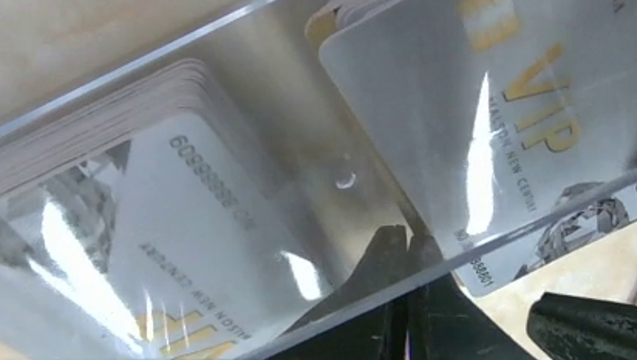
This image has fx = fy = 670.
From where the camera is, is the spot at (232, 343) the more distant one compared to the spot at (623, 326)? yes
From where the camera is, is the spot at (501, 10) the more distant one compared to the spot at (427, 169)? no
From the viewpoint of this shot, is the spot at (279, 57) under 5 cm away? no
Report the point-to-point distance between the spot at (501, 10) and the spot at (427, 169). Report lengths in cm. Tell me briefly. Best guess: 3 cm.
